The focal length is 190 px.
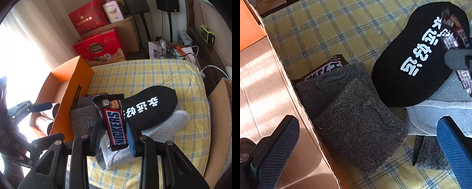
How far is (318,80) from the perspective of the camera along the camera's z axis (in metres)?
0.210

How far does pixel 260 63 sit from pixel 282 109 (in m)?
0.081

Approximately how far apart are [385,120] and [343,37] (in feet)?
0.474

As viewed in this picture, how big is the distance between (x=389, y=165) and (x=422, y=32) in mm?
172

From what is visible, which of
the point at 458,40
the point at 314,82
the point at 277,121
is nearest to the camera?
the point at 458,40

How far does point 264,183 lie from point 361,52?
221mm

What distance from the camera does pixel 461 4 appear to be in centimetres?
29.2

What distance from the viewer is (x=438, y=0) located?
0.983 feet

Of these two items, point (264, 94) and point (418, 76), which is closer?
point (418, 76)

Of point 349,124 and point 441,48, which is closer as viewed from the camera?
point 349,124

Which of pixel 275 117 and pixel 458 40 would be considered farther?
pixel 275 117

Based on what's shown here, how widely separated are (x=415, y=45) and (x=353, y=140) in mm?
139

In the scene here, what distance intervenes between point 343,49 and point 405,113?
123 millimetres

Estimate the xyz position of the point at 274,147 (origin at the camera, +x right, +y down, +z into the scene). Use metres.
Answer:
(-0.040, 0.027, 0.086)

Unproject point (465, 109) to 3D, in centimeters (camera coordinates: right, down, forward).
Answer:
(12.2, 2.1, 19.2)

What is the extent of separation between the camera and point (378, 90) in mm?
230

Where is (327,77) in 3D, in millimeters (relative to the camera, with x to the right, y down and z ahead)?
(-32, -19, 213)

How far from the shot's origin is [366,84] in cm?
20.4

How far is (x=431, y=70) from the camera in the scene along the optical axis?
213 mm

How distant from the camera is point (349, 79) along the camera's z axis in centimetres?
22.1

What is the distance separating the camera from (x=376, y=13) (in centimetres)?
28.8

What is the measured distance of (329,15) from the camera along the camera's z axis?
0.287 metres

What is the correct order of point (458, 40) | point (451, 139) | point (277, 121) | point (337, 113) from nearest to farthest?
point (451, 139) → point (458, 40) → point (337, 113) → point (277, 121)
